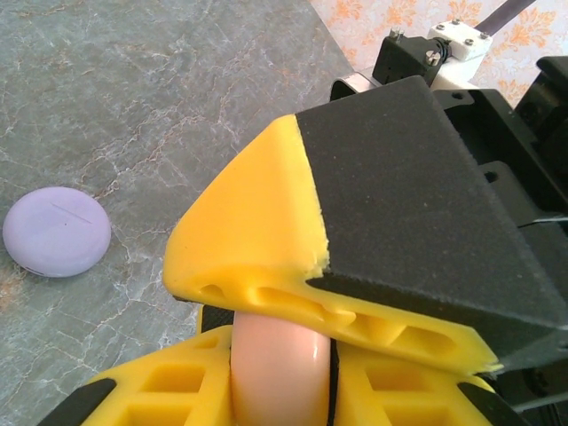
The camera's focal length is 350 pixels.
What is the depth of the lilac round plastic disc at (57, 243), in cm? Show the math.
Actual size ~ 4.8 cm
Edge pixels: (57, 186), (57, 277)
Size in the image = 277 - 186 = 91 px
Depth = focal length * actual size / size in the image = 350 * 4.8 / 91 = 18.5 cm
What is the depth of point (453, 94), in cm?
8.7
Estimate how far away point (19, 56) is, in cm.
22.1
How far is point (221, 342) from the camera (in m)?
0.078
